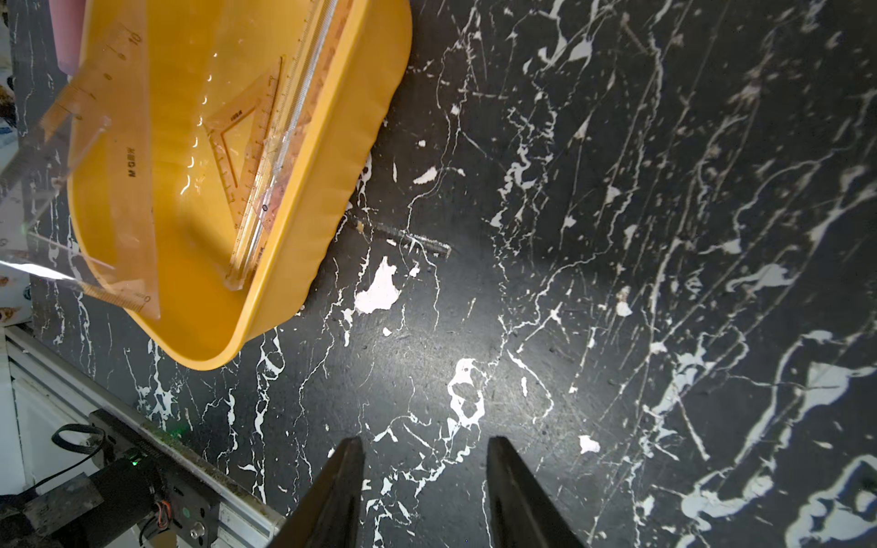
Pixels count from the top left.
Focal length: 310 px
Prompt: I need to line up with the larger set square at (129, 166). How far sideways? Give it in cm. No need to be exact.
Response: left 20

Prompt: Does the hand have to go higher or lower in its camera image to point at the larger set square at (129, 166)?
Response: up

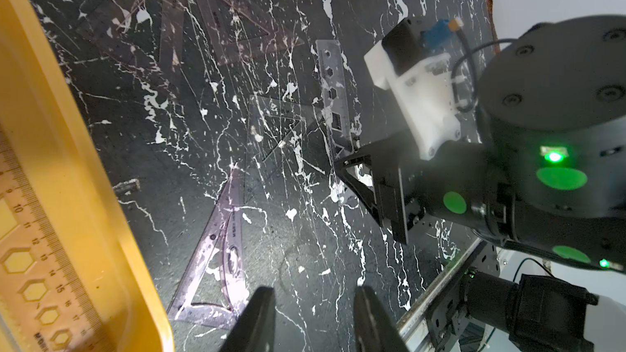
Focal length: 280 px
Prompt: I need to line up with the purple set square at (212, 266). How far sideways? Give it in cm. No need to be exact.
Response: left 8

